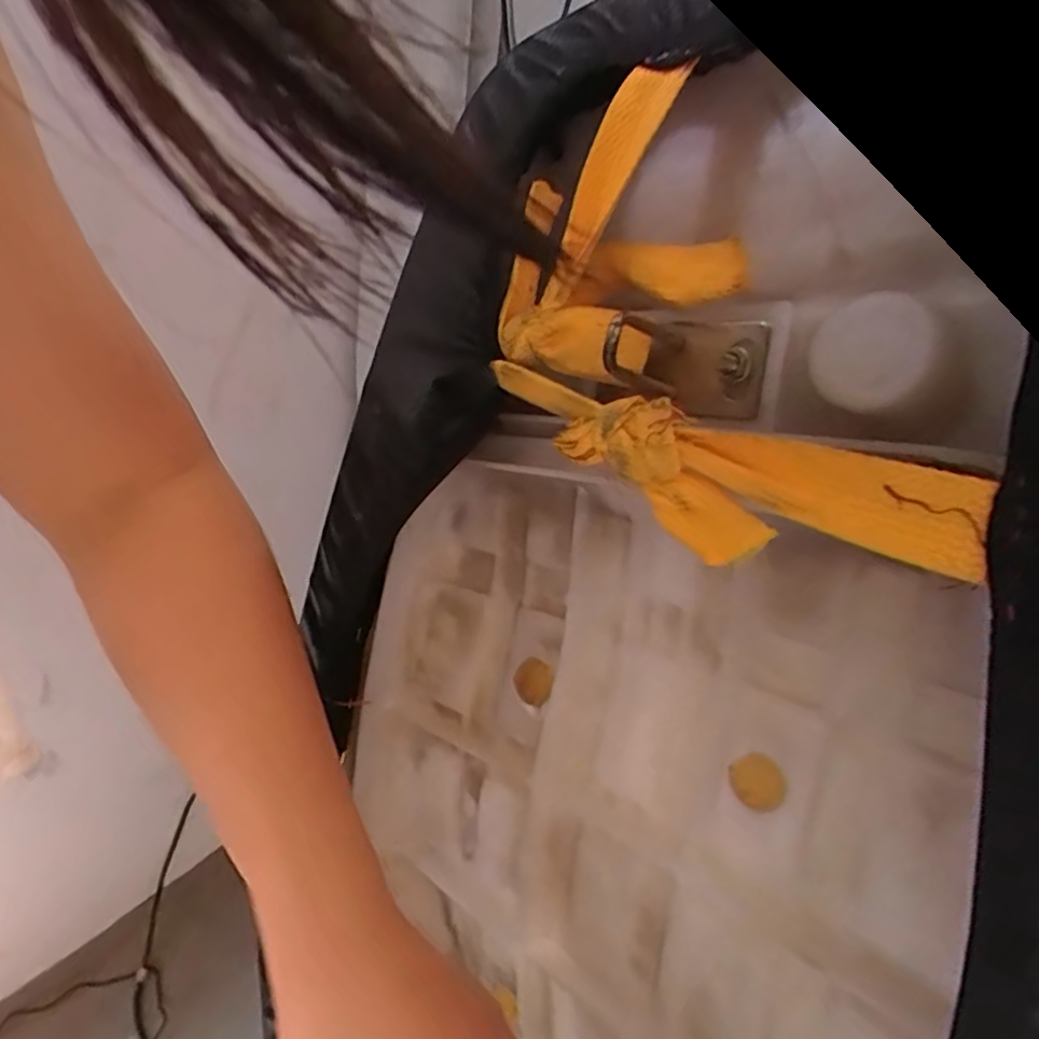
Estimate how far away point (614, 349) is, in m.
0.172
